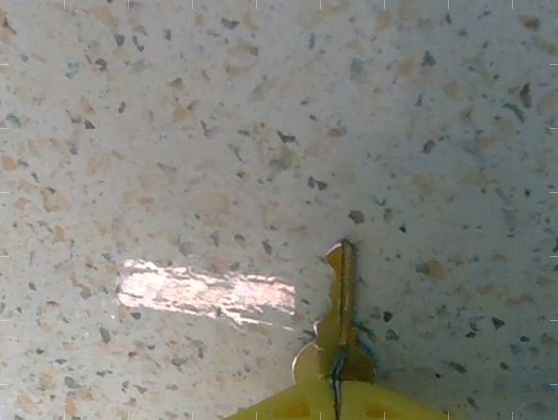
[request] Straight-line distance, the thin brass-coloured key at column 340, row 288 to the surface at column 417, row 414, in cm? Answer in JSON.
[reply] {"estimate_cm": 2.3}
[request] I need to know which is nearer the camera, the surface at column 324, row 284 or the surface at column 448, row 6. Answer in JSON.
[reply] {"estimate": "surface at column 448, row 6"}
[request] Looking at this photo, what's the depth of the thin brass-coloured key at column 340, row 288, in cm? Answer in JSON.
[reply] {"estimate_cm": 9.0}
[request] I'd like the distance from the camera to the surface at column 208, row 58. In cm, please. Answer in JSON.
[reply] {"estimate_cm": 8.4}
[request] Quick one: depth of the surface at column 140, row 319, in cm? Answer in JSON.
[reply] {"estimate_cm": 10.6}
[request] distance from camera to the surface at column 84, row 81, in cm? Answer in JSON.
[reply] {"estimate_cm": 9.2}
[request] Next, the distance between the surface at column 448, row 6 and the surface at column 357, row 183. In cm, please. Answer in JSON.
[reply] {"estimate_cm": 2.8}
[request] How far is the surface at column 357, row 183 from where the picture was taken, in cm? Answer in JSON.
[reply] {"estimate_cm": 8.4}
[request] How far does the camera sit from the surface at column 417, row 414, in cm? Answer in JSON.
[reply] {"estimate_cm": 7.7}
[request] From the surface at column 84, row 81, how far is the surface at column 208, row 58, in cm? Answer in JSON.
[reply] {"estimate_cm": 2.2}
